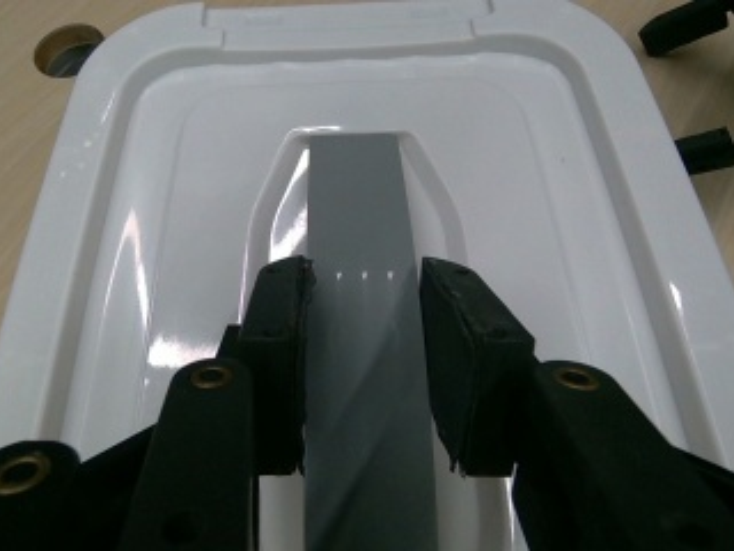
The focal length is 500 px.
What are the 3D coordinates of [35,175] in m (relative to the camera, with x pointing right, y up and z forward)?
(-0.201, 0.061, 0.284)

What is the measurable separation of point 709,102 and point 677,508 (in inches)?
14.23

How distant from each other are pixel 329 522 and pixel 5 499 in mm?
48

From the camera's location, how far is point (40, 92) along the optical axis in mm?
308

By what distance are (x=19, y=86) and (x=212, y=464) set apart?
367mm

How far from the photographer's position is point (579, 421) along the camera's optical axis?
63 millimetres

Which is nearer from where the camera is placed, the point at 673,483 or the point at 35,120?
the point at 673,483

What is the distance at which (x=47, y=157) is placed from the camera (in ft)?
0.95

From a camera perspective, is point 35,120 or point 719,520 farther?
point 35,120

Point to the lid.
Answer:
(120, 230)

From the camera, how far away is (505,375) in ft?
0.25

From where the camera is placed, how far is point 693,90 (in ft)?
1.10

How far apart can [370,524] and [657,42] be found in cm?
36.0

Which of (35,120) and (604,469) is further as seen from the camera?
(35,120)

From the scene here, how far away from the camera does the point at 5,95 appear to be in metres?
0.31

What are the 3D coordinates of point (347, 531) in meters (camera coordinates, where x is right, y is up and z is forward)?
(-0.003, -0.042, 0.081)

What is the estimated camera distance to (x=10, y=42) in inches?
12.77

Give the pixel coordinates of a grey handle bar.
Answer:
(356,207)

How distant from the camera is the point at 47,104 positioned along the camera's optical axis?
0.998 ft
